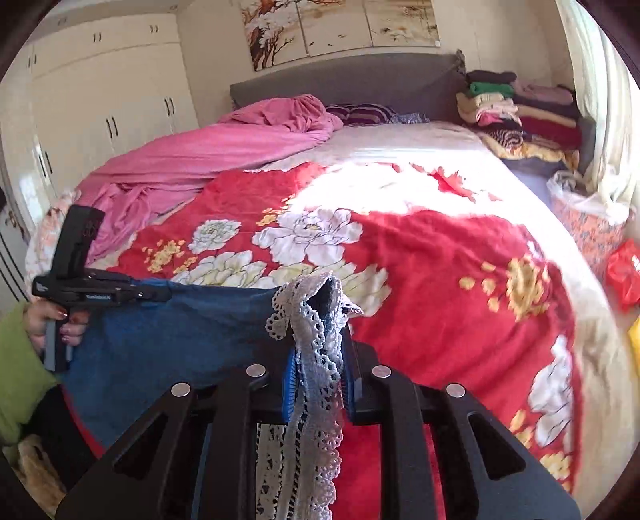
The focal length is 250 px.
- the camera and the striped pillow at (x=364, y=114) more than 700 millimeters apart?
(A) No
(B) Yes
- (B)
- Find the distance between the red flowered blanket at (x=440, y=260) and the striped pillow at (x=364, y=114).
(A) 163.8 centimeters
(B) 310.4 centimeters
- (A)
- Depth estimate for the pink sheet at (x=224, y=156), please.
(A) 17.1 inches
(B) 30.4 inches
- (B)
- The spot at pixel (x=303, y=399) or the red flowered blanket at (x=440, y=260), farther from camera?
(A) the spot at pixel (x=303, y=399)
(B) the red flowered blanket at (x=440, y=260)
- (B)
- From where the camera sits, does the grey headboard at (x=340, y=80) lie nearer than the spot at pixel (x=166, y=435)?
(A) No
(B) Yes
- (A)
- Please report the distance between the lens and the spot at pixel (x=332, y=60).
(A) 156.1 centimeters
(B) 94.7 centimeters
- (A)
